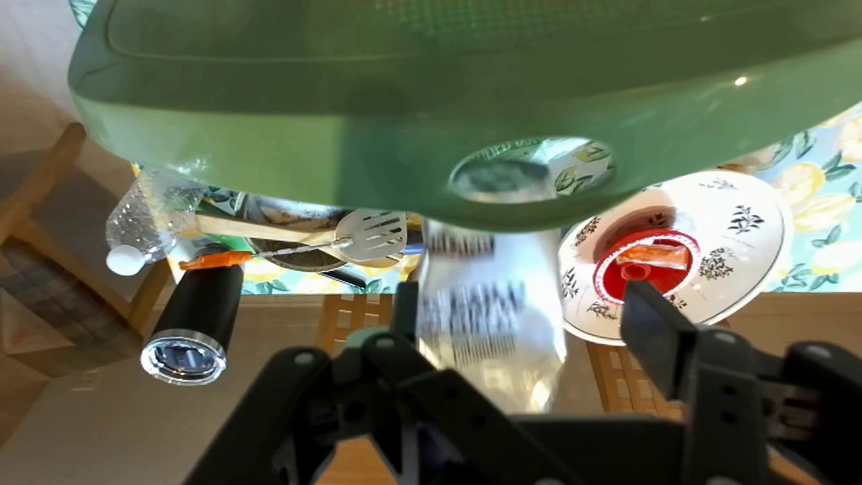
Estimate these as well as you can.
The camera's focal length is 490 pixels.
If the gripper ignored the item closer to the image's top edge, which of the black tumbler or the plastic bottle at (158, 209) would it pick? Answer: The black tumbler
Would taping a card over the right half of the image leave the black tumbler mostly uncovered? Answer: Yes
